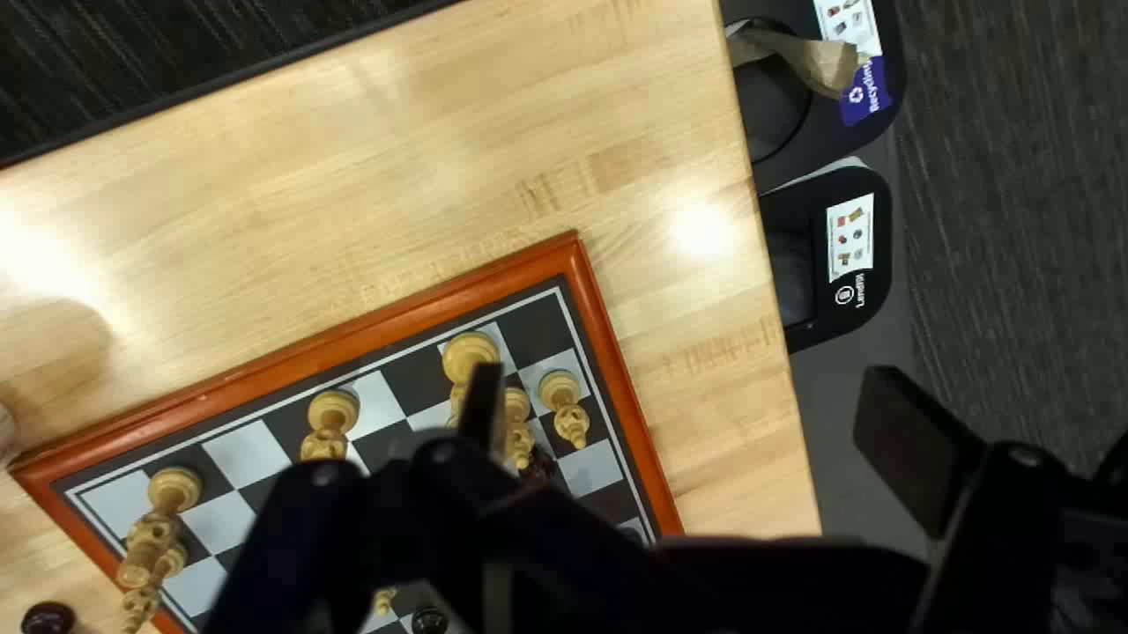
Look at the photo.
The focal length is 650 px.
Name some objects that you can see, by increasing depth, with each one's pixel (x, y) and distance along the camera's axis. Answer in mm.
- beige chess piece: [155, 553], 351 mm
- beige chess piece: [331, 414], 397 mm
- chess board: [541, 306], 413 mm
- beige chess piece: [560, 389], 425 mm
- brown paper: [827, 68], 835 mm

